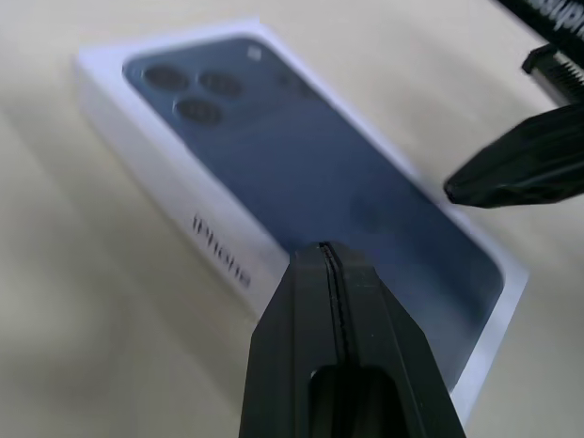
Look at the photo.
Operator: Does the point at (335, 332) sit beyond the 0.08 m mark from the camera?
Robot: no
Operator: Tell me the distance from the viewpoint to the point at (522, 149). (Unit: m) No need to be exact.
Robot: 0.14
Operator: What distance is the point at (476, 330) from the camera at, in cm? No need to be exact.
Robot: 12
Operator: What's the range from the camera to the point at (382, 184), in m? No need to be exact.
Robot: 0.14
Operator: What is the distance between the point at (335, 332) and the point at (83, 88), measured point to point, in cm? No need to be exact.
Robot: 13
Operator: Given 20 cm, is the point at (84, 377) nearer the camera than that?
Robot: yes
